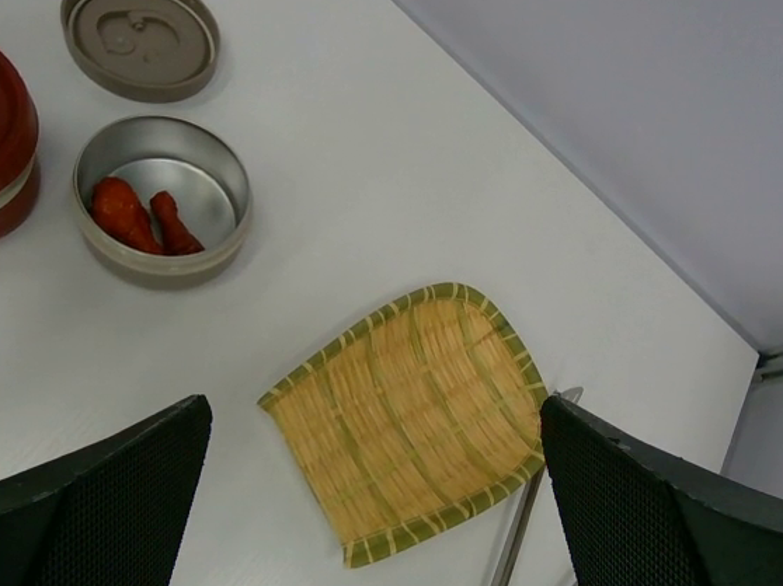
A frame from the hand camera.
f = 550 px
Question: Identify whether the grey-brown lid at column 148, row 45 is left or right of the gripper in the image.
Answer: left

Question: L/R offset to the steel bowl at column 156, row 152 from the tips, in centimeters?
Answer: left 16.1 cm

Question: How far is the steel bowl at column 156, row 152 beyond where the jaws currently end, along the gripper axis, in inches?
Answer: 10.8 in

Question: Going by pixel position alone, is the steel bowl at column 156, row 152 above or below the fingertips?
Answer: above

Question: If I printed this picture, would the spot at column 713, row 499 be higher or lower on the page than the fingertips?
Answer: lower

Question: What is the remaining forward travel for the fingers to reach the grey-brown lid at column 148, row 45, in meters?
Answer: 0.380 m

